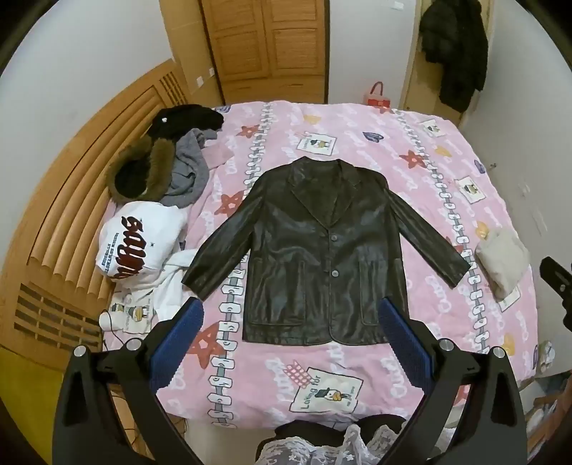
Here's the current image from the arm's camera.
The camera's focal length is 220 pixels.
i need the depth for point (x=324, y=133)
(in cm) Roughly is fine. 113cm
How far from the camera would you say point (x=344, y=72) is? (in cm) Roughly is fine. 164cm
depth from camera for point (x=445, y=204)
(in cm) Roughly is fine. 82cm
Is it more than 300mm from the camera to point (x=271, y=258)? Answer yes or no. Yes
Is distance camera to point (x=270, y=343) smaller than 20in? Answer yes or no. No
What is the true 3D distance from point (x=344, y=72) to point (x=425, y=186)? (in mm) 1524mm
